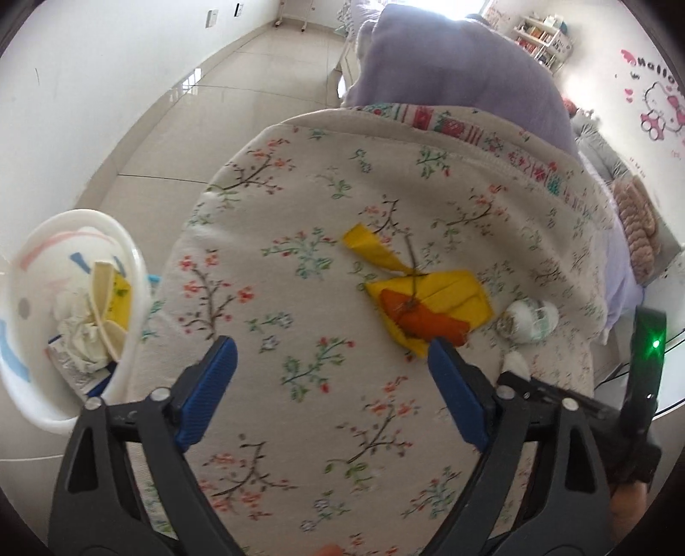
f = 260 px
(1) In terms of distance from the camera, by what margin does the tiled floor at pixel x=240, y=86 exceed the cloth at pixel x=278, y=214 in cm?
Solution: It's 68 cm deeper.
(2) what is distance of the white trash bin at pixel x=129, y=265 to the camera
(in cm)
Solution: 15 cm or so.
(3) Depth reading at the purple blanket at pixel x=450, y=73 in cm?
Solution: Estimated at 16 cm.
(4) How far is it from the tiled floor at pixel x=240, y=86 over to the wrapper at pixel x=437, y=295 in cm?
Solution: 116 cm
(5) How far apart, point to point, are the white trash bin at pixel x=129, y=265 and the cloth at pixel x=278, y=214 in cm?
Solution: It comes to 12 cm.
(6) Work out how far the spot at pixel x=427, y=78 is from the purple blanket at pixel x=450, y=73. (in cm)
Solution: 2 cm or so.
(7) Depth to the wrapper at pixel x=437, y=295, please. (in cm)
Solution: It's 19 cm away.
